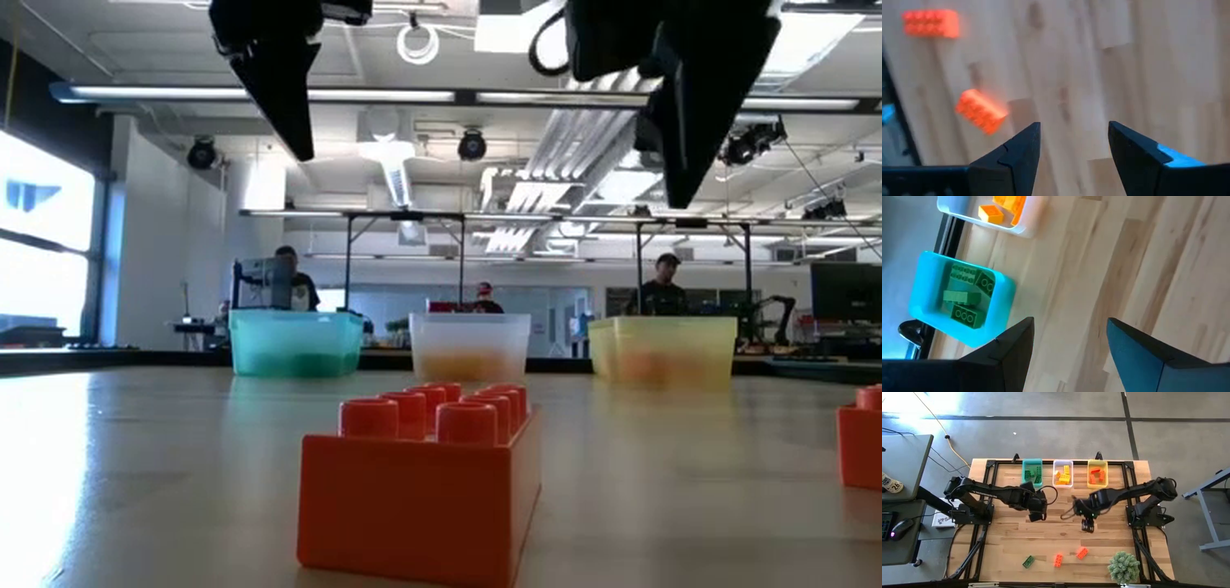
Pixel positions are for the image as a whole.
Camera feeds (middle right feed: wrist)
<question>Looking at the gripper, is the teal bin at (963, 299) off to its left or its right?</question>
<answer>left</answer>
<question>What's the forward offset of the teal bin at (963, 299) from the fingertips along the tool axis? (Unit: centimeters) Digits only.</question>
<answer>21.6</answer>
